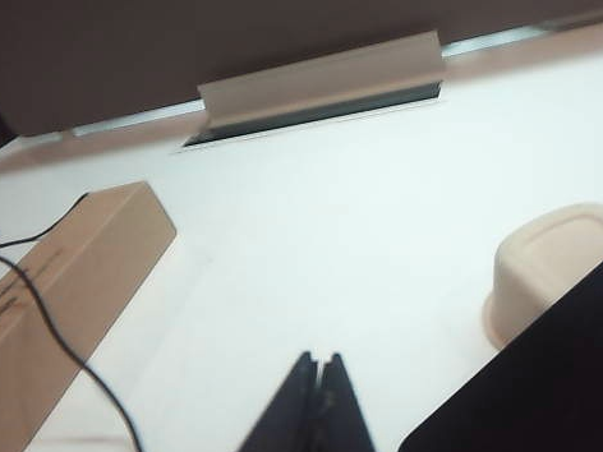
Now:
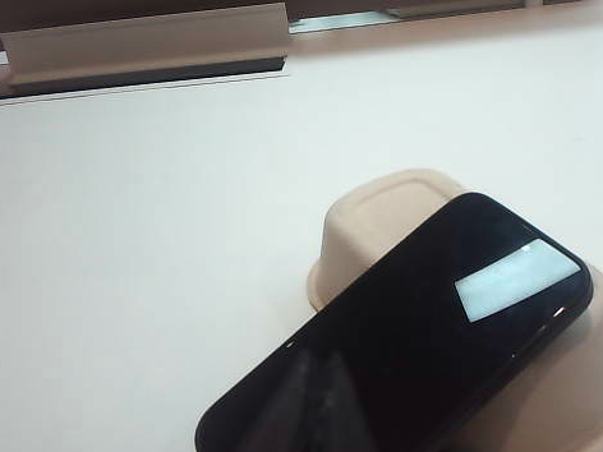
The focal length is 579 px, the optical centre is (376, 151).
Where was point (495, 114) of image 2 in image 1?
out of view
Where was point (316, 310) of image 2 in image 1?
[495, 348]
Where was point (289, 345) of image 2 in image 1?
[474, 383]
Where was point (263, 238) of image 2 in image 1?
[437, 269]
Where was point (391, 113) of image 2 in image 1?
[553, 134]
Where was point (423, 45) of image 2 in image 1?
[582, 57]
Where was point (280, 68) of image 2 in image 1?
[437, 94]
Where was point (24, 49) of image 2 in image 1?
[217, 96]
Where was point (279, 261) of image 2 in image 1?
[453, 292]
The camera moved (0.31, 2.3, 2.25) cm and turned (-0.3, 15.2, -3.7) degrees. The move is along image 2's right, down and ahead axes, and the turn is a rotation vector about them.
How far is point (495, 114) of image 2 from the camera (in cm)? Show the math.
Match in image 1: out of view, so can't triangulate
Depth by eye ≈ 51.7 cm
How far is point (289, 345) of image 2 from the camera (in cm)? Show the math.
Match in image 1: (474, 383)
Lens distortion: small
With the camera's turn undone = (474, 383) rotated by (0.3, -15.2, 3.7) degrees = (304, 379)
Disparity in y = 379 - 345 = 34 px
Pixels from centre = 379 - 151 = 228 px
Depth = (focal length * move down - pixels from centre * move ahead) / disparity = (579 * 2.3 - 228 * 2.25) / 34 = (1331.7 - 513) / 34 = 818.7 / 34 = 24.1 cm
